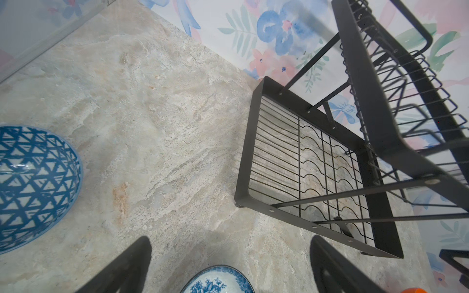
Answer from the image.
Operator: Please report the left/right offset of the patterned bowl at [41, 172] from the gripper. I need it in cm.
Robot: Left 23.2 centimetres.
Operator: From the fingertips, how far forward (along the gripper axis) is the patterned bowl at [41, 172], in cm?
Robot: ~11.1 centimetres.
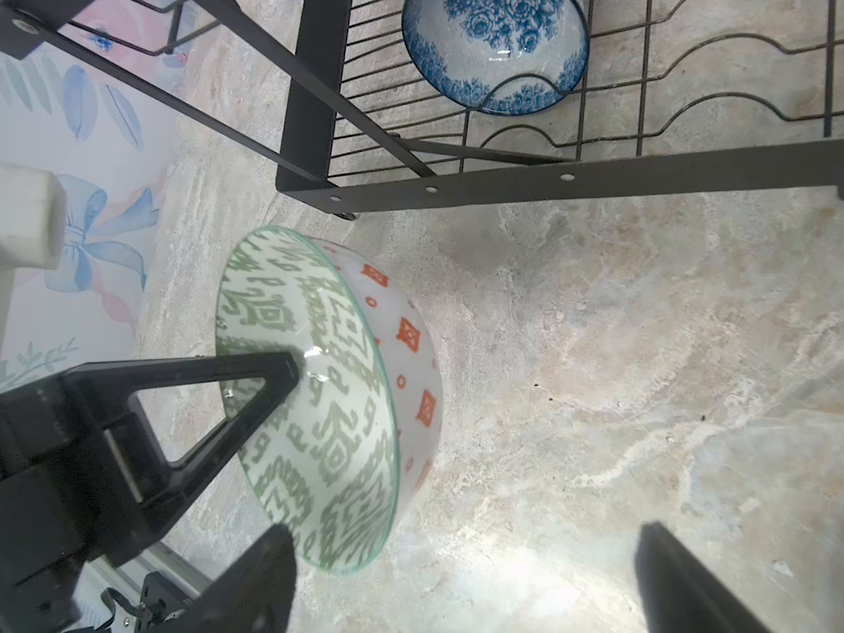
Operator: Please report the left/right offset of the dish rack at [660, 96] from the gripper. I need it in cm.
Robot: Right 13.1 centimetres.
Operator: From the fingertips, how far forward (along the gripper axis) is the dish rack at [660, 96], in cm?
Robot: ~24.2 centimetres.
